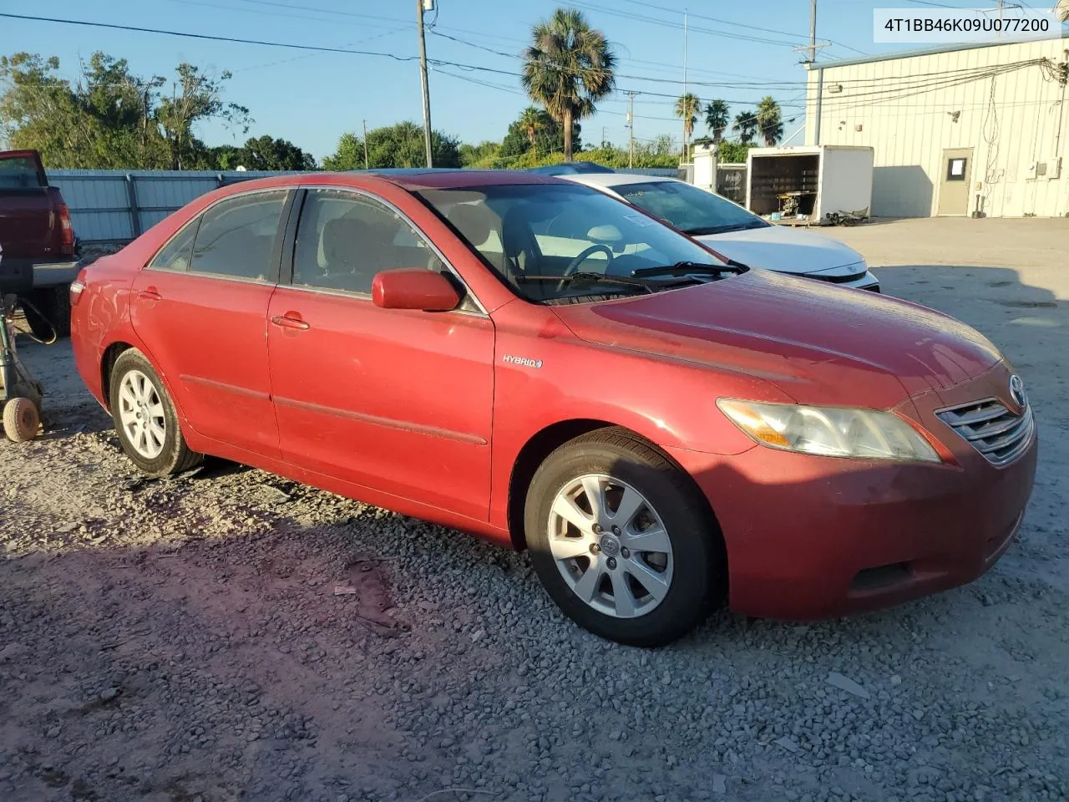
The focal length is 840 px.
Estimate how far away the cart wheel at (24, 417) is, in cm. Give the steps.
Edge pixels: (21, 397), (21, 442)
Real size ~ 28.9 cm
Size in the image = 442 - 397 = 45 px
Distance from the camera = focal length * real size / size in the image = 840 * 28.9 / 45 = 539.5 cm
